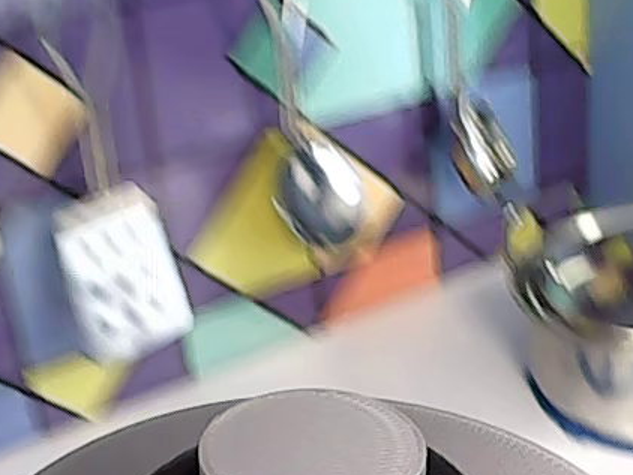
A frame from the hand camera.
Q1. How far away from the viewer does the point at (351, 108) sit? Tell me briefly.
A1. 34.8 centimetres or so.

Q2. Check which of the point at (588, 113) and the point at (209, 264) is farther from the camera. Answer in a sentence.
A2. That would be the point at (588, 113).

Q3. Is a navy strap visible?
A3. No

Q4. I'd like the distance from the camera to the white counter at pixel (419, 354). Answer in a sentence.
A4. The white counter at pixel (419, 354) sits about 34.3 centimetres away.

